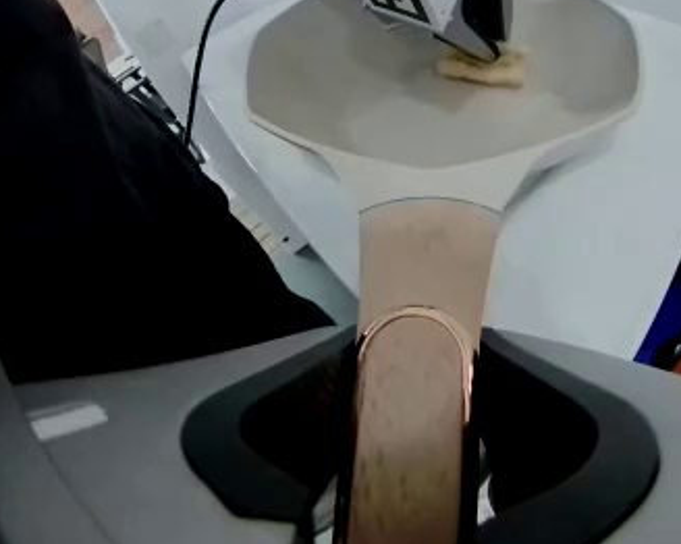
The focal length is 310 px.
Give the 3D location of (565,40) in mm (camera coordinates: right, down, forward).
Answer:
(188, -193, 171)

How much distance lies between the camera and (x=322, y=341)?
0.343 ft

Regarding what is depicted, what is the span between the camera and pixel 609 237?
121 millimetres

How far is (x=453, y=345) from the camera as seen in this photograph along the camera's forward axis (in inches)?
3.79

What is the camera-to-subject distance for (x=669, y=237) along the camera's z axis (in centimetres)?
10.5

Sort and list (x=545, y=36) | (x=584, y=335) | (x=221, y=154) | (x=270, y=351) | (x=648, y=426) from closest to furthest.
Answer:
(x=648, y=426), (x=270, y=351), (x=584, y=335), (x=545, y=36), (x=221, y=154)

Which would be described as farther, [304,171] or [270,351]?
[304,171]

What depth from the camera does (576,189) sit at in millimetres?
138

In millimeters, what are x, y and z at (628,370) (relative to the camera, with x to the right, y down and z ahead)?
(69, 31, 60)

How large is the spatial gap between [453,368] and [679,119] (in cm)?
23.1

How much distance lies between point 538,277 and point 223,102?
359 mm

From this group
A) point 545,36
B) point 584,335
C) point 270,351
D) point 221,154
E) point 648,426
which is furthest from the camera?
point 221,154

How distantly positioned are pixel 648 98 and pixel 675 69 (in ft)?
0.211

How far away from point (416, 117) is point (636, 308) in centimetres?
22.3

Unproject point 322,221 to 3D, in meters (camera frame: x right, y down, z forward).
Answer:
(-0.011, -0.030, 0.192)

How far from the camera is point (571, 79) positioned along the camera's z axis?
17.5 centimetres

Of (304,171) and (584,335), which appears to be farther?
(304,171)

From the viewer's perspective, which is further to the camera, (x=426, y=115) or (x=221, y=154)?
(x=221, y=154)

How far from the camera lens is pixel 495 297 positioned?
139 mm

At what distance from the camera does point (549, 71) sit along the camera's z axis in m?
0.194

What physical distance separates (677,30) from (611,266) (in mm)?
310

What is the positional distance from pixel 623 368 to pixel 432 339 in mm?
56

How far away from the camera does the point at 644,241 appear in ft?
0.366
